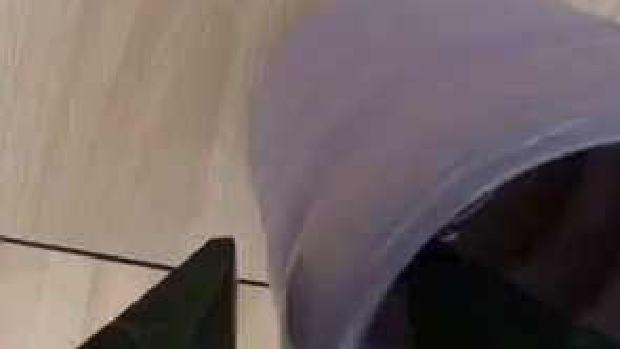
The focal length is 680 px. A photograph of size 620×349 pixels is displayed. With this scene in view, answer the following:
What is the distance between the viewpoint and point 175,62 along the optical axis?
180 millimetres

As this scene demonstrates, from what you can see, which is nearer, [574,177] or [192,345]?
[192,345]

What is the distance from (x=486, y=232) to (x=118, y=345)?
4.76 inches

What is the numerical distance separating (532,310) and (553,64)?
0.122 ft

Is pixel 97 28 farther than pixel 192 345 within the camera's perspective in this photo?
Yes

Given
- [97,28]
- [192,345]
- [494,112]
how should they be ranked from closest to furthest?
[192,345] < [494,112] < [97,28]

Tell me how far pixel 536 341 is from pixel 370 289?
2.3 cm

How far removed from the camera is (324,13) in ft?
0.581

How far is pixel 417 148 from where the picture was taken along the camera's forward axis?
96 mm

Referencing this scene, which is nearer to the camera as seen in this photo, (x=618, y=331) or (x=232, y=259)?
(x=232, y=259)

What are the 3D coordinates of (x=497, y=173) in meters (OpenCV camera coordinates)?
(0.023, 0.000, 0.086)

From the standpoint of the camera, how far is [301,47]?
0.557 ft

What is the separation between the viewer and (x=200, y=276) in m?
0.089

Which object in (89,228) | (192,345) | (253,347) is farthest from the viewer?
(253,347)

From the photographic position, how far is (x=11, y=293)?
0.253m

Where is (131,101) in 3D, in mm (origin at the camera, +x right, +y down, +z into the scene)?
(-49, -20, 183)

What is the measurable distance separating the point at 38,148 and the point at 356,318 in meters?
0.126

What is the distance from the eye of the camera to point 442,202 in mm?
87

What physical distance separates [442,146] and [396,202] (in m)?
0.010

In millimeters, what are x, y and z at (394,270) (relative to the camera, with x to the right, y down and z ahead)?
(11, 12, 89)

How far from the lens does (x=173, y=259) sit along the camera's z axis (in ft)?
0.672

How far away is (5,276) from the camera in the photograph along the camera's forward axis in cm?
25.0

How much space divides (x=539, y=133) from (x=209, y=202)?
12.7 cm
